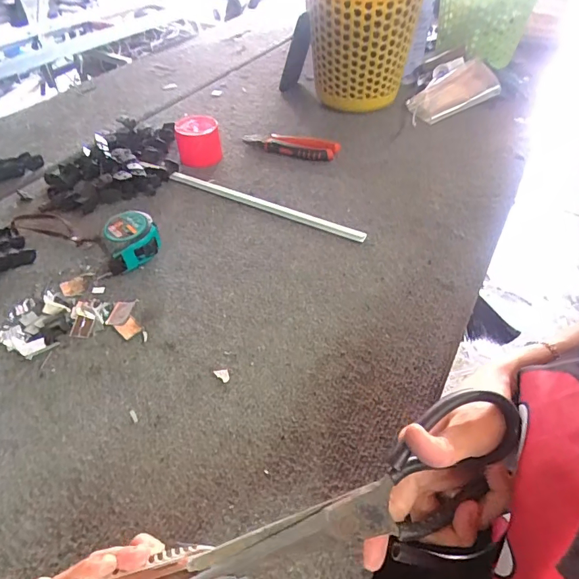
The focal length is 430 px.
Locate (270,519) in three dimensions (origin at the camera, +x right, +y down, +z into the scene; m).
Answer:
(-0.014, 0.167, 0.312)

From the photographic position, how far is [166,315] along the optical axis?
446 millimetres

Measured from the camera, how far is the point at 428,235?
1.752ft

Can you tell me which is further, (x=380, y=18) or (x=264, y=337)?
(x=380, y=18)

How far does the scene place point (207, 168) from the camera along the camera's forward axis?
63.0cm

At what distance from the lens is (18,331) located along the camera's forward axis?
42.5cm

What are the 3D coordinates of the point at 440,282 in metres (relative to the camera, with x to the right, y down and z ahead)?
(0.167, -0.008, 0.475)

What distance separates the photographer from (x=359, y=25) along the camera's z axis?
0.642m

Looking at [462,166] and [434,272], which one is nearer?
[434,272]

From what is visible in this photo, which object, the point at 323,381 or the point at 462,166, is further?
the point at 462,166

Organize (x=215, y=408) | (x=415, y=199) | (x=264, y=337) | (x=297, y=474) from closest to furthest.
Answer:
(x=297, y=474) < (x=215, y=408) < (x=264, y=337) < (x=415, y=199)

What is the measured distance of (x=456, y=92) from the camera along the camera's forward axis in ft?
2.490

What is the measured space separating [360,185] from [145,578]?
1.685 feet

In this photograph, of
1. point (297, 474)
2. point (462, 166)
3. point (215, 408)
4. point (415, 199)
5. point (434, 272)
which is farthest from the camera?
point (462, 166)

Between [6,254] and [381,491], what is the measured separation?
0.458 metres

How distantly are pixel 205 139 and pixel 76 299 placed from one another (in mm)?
309

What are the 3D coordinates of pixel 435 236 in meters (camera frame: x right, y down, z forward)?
(0.180, -0.065, 0.533)

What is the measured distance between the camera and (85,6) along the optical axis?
158.5 centimetres

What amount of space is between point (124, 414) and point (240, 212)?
0.974 feet

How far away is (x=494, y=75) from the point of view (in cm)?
76.4

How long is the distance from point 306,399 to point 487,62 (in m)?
0.763

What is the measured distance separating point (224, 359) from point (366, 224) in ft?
0.830

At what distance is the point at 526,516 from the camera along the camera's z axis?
0.227 m
